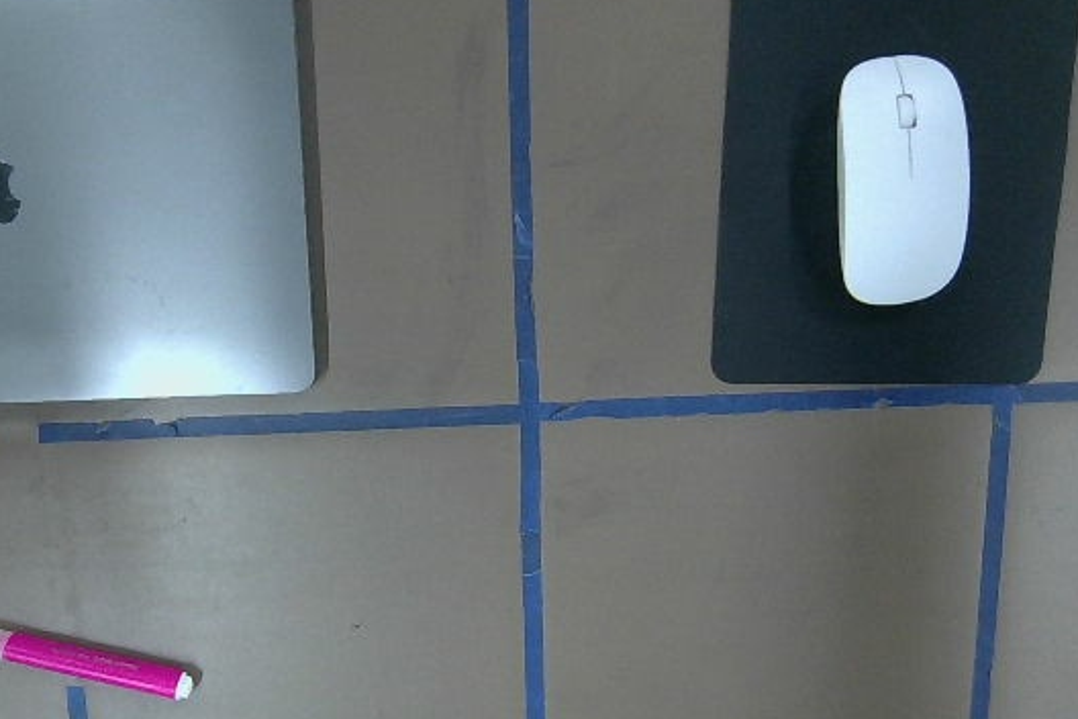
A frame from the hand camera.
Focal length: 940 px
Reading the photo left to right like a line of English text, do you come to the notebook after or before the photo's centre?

before

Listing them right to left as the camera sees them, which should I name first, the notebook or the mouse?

the mouse

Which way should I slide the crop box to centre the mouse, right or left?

right

